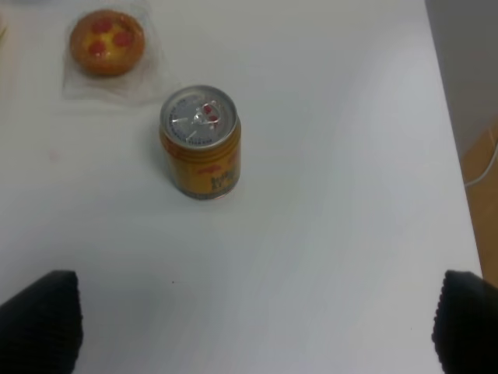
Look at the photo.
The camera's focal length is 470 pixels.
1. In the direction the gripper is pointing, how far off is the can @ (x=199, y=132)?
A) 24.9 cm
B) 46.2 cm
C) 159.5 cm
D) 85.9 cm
A)
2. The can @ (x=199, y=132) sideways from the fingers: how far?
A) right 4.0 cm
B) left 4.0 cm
B)
